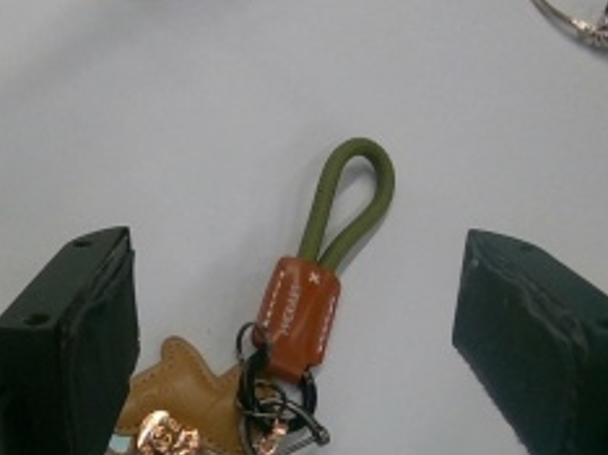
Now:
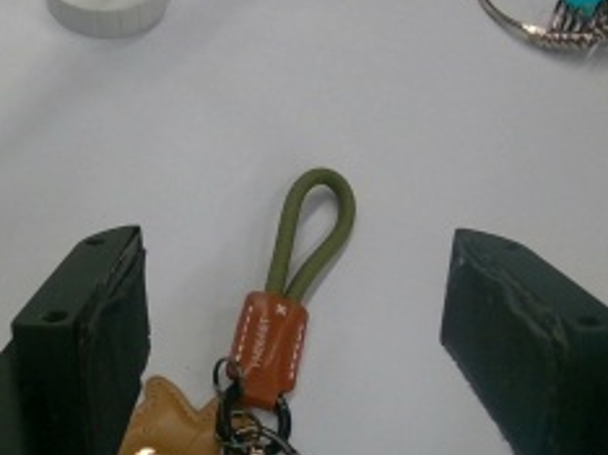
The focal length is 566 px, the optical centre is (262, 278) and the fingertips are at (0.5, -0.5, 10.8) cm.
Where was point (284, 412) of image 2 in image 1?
[309, 386]
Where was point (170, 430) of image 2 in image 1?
[187, 394]
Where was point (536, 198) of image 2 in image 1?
[578, 193]
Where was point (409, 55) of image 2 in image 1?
[455, 38]
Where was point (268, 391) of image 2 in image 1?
[295, 363]
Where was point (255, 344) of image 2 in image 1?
[285, 311]
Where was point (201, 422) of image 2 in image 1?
[220, 389]
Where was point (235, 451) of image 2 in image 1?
[257, 421]
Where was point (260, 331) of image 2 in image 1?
[291, 298]
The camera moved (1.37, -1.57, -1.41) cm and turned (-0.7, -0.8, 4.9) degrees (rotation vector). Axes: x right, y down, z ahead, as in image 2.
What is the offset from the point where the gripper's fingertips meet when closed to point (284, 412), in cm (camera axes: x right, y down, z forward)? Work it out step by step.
Match in image 1: (309, 386)
Lens distortion: small
Corrected for the turn = (309, 386) rotated by (0.7, 0.8, -4.9) degrees = (326, 374)
Shift in x = 326 − 284 = 42 px
Pixels from centre = 326 − 262 = 64 px
Depth = (focal length × move right − pixels from centre × move ahead) / shift = (566 × 1.37 − 64 × (-1.41)) / 42 = (775.42 − (-90.24)) / 42 = 865.66 / 42 = 20.6 cm
Right of the camera = (x − centre x) × depth / focal length = (284 − 262) × 20.6 / 566 = 0.8 cm
Down from the camera = (y − centre y) × depth / focal length = (412 − 278) × 20.6 / 566 = 4.9 cm
Offset = (right, down, depth) − fingertips = (0.8, 4.9, 20.6) − (0.5, -0.5, 10.8) = (0.3, 5.4, 9.8) cm
Would the fingertips close on that exact spot? no
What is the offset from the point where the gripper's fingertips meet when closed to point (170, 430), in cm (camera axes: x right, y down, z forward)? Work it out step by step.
Match in image 1: (187, 394)
Lens distortion: small
Corrected for the turn = (187, 394) rotated by (0.7, 0.8, -4.9) degrees = (205, 392)
Shift in y = 392 − 430 = -38 px
Pixels from centre = 392 − 278 = 114 px
Depth = (focal length × move down − pixels from centre × move ahead) / shift = (566 × (-1.57) − 114 × (-1.41)) / (-38) = (-888.62 − (-160.74)) / (-38) = -727.88 / (-38) = 19.2 cm
Right of the camera = (x − centre x) × depth / focal length = (170 − 262) × 19.2 / 566 = -3.1 cm
Down from the camera = (y − centre y) × depth / focal length = (430 − 278) × 19.2 / 566 = 5.2 cm
Offset = (right, down, depth) − fingertips = (-3.1, 5.2, 19.2) − (0.5, -0.5, 10.8) = (-3.6, 5.7, 8.4) cm
Would the fingertips close on that exact spot? no
